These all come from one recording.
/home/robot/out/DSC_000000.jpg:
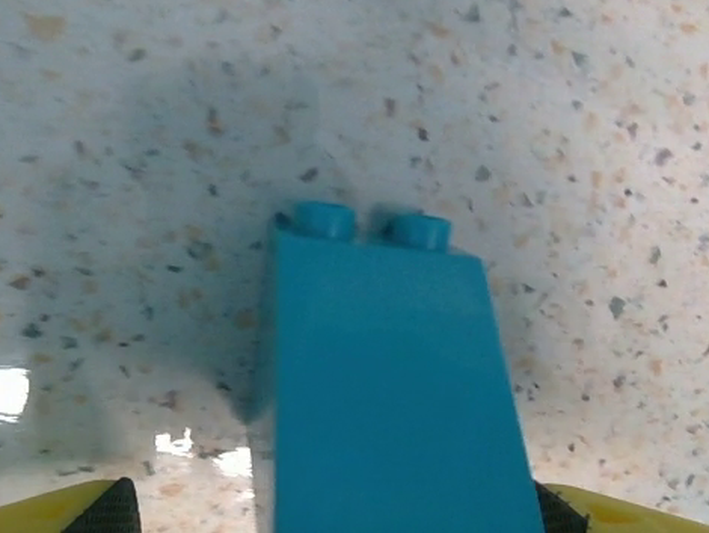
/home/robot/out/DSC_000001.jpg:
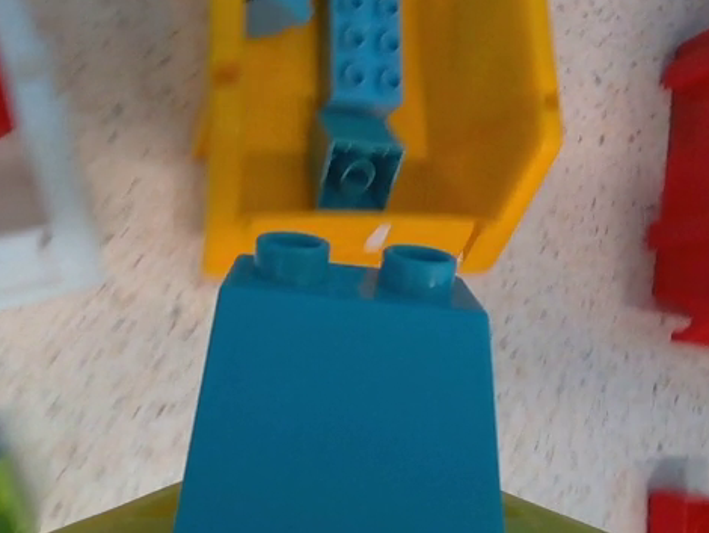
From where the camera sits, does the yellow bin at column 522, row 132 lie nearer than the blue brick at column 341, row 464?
No.
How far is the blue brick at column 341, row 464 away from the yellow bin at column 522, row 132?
About 7.3 inches.
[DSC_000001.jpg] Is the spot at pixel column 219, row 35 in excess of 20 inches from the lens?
No.
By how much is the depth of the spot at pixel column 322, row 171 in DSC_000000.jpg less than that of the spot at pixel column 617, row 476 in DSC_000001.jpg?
8.1 inches.
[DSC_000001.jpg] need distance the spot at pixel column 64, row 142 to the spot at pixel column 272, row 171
About 4.1 inches.
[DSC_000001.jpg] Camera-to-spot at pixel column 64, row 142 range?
About 6.1 inches.
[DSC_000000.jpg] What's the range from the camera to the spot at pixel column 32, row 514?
About 2.8 inches.
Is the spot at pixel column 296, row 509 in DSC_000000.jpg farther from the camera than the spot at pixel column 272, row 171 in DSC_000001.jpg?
No.
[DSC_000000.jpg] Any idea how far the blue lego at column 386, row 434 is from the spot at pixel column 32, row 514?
About 1.9 inches.
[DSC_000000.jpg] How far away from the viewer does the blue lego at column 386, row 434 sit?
About 2.6 inches.
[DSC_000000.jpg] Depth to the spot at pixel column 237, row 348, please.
About 4.0 inches.
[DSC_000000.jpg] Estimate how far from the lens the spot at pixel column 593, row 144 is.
About 4.2 inches.
